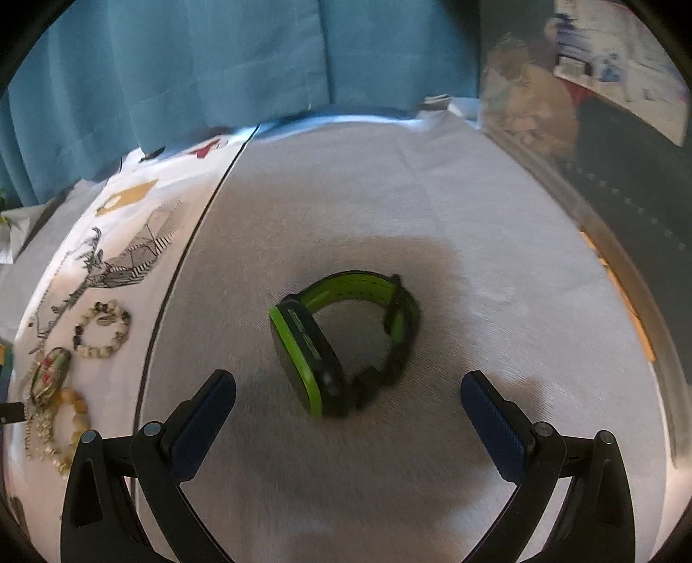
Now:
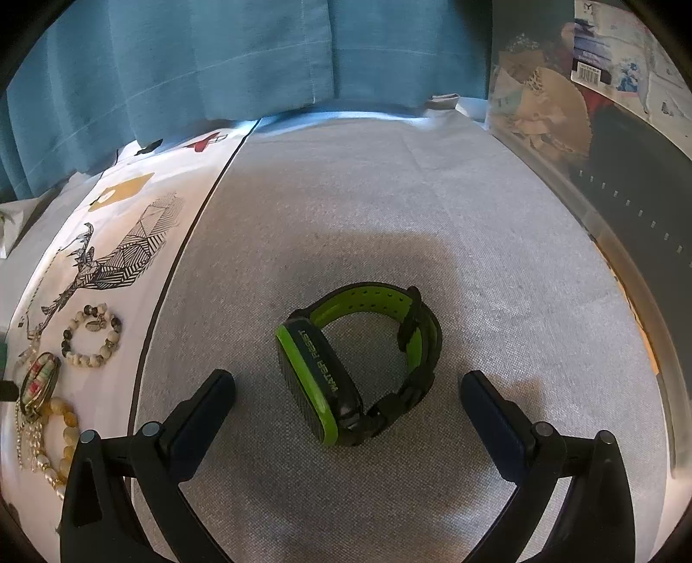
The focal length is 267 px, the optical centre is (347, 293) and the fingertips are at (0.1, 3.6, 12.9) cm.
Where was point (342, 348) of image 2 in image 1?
[332, 331]
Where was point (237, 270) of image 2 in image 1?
[238, 267]
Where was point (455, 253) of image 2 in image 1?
[440, 246]
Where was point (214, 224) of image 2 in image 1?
[217, 226]
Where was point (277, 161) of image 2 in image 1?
[274, 166]
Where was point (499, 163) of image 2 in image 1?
[488, 160]
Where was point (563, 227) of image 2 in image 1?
[550, 218]
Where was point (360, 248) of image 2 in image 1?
[351, 244]
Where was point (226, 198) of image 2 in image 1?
[227, 202]
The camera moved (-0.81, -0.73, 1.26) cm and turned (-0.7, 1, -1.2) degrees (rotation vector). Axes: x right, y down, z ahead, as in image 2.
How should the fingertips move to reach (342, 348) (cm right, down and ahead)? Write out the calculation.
Match in image 1: (332, 331)
Lens distortion: small
With the camera's turn undone = (332, 331) rotated by (0.7, -1, 1.2) degrees = (327, 327)
Parallax in y = 327 - 348 = -21 px
Pixels from centre = 327 - 293 = 34 px
Depth = (focal length · move down - pixels from centre · move ahead) / parallax = (267 · (-0.73) - 34 · 1.26) / (-21) = (-194.91 - 42.84) / (-21) = -237.75 / (-21) = 11.3 cm
Right of the camera = (x - centre x) · depth / focal length = (342 - 347) · 11.3 / 267 = -0.2 cm
Down from the camera = (y - centre y) · depth / focal length = (348 - 293) · 11.3 / 267 = 2.3 cm
From the fingertips = (right, down, depth) - fingertips = (-0.2, 2.3, 11.3) - (0.1, 3.6, 12.9) = (-0.3, -1.3, -1.6) cm
If I closed now, would that point be between the fingertips? maybe
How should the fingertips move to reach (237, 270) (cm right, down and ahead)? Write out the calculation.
Match in image 1: (238, 267)
Lens distortion: small
With the camera's turn undone = (238, 267) rotated by (0.7, -1, 1.2) degrees = (233, 261)
Parallax in y = 261 - 270 = -9 px, too small to triangulate
Depth by eye ≈ 15.2 cm
Right of the camera ≈ -6.7 cm
Down from the camera ≈ -1.3 cm
From the fingertips = (right, down, depth) - fingertips = (-6.7, -1.3, 15.2) - (0.1, 3.6, 12.9) = (-6.8, -4.9, 2.3) cm
If I closed now, would that point be between the fingertips? no
